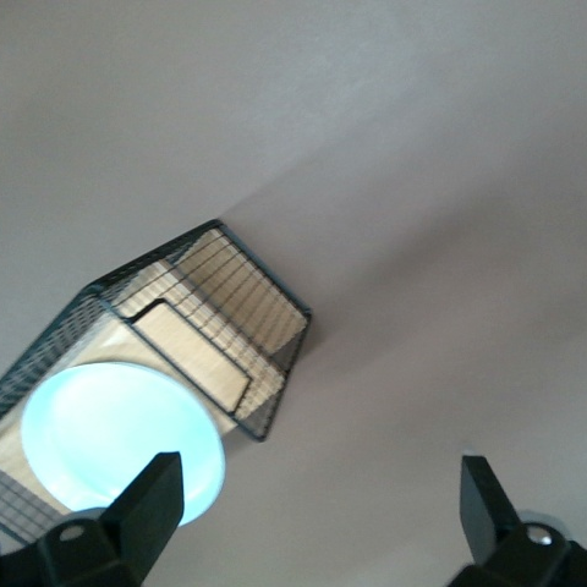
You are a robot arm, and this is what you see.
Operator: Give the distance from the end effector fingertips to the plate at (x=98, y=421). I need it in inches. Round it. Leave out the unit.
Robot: 14
